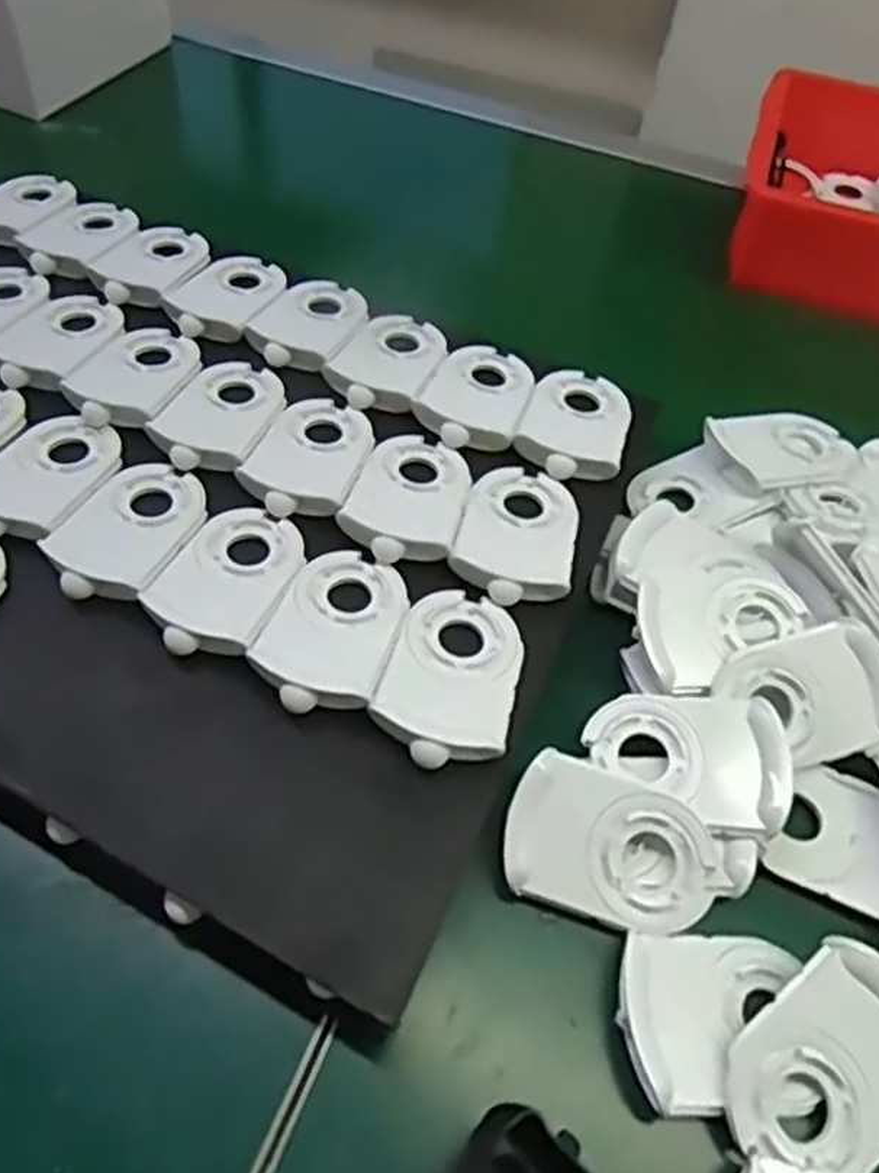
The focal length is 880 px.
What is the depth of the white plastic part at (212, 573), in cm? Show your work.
Edge pixels: (289, 521), (170, 652)
Real size ≈ 8.3 cm
Size in pixels = √((289 − 170)² + (652 − 521)²) = 177 px
Depth = focal length × real size / size in pixels = 880 × 8.3 / 177 = 41.3 cm
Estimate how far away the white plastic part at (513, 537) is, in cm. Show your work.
Edge pixels: (510, 467), (510, 606)
Real size ≈ 6.9 cm
Size in pixels = 606 − 467 = 139 px
Depth = focal length × real size / size in pixels = 880 × 6.9 / 139 = 43.7 cm
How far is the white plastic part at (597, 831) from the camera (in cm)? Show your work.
Edge pixels: (505, 822), (716, 895)
Real size ≈ 9.3 cm
Size in pixels = √((716 − 505)² + (895 − 822)²) = 223 px
Depth = focal length × real size / size in pixels = 880 × 9.3 / 223 = 36.7 cm
